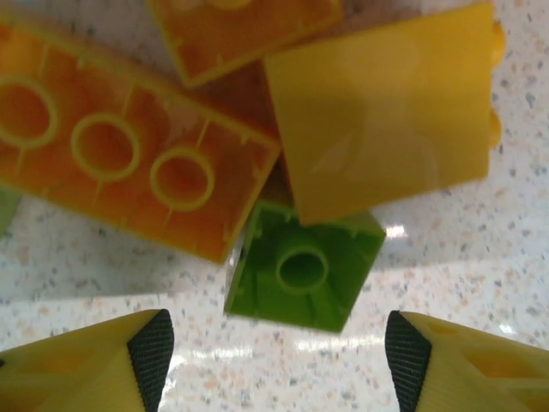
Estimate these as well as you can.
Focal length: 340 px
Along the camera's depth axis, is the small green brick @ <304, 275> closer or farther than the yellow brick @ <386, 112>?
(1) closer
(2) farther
(2)
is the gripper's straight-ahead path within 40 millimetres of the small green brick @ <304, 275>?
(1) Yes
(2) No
(1)
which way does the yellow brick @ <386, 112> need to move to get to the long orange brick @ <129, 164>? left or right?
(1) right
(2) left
(2)
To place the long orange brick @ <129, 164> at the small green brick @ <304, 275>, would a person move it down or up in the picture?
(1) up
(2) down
(2)
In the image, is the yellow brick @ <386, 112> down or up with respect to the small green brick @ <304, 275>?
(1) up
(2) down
(1)
